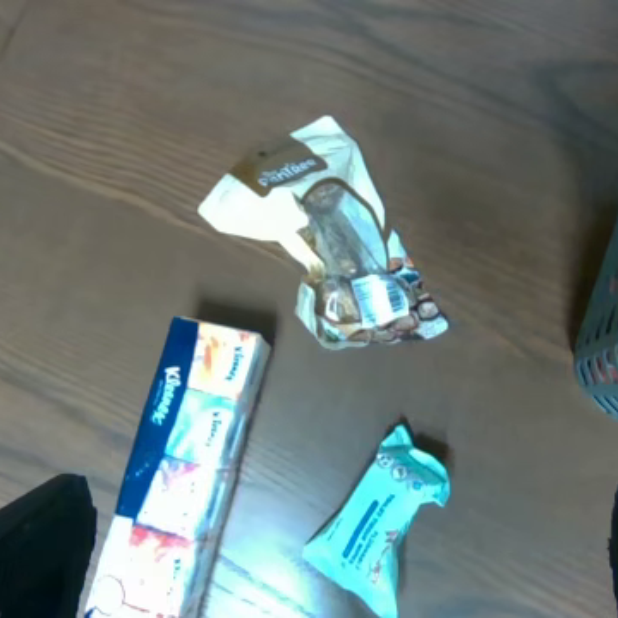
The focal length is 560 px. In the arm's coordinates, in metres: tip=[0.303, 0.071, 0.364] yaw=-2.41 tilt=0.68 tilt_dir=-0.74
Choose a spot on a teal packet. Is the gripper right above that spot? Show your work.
Teal packet: pixel (351, 550)
Spot straight below the gripper: (343, 447)
Offset right in the image: about 0.005 m
Offset up in the image: about -0.073 m
Image right, in the arm's axes = (cos(yaw), sin(yaw)) = (cos(-2.41), sin(-2.41)) = (-0.744, -0.668)
Image up, in the arm's axes = (-sin(yaw), cos(yaw)) = (0.668, -0.744)
Move = offset right * image right + offset up * image up = 0.005 * (-0.744, -0.668) + (-0.073) * (0.668, -0.744) = (-0.052, 0.051) m
New position = tip + move = (0.303, 0.071) + (-0.052, 0.051) = (0.251, 0.122) m
Length of the move = sqrt((-0.052)^2 + 0.051^2) = 0.073 m
Lined up (within 0.02 m)? 0.073 >= 0.02, so no
